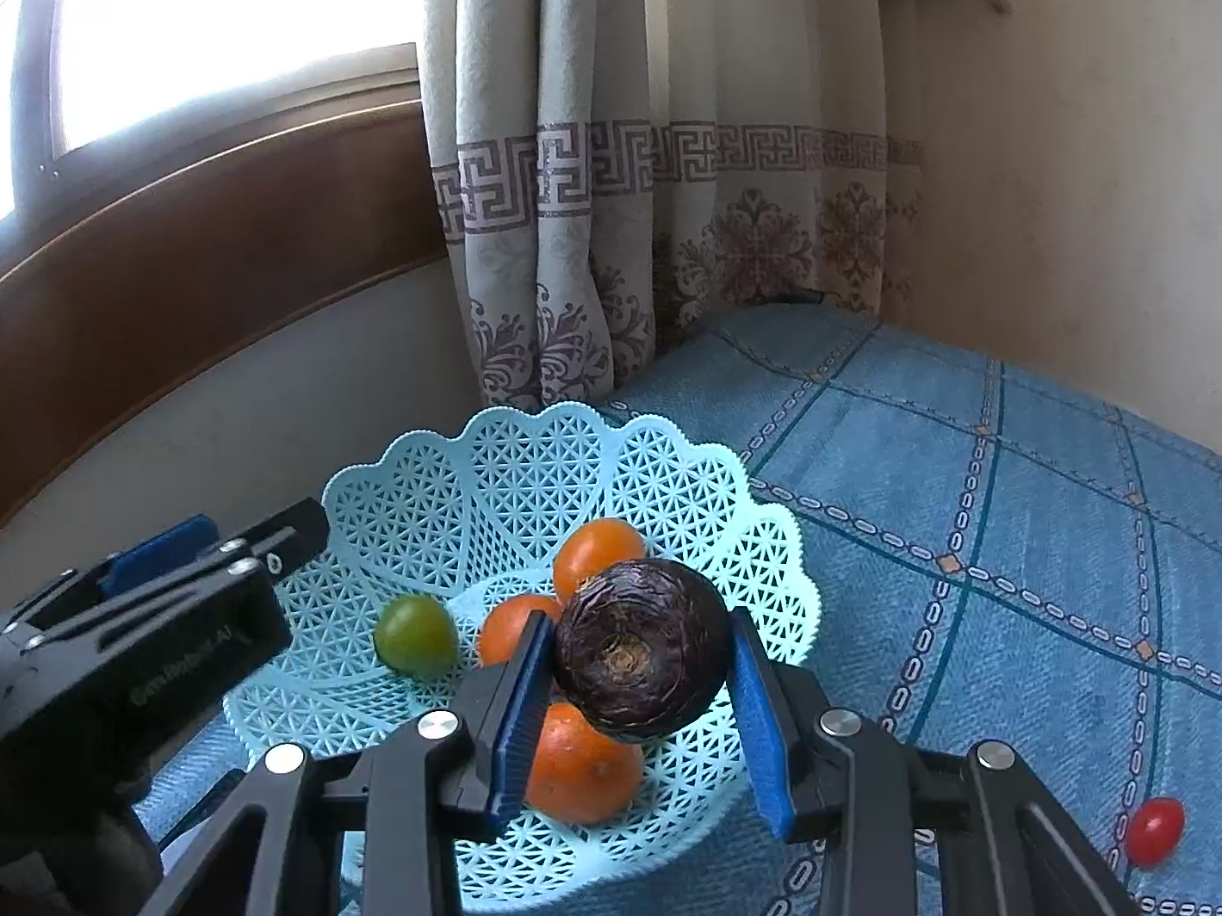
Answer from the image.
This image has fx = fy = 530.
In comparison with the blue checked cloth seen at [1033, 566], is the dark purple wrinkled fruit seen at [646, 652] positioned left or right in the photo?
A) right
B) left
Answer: B
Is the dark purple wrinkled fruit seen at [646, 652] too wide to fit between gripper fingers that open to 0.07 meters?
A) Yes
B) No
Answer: B
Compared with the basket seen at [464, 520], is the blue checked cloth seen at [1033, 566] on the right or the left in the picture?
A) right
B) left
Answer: A
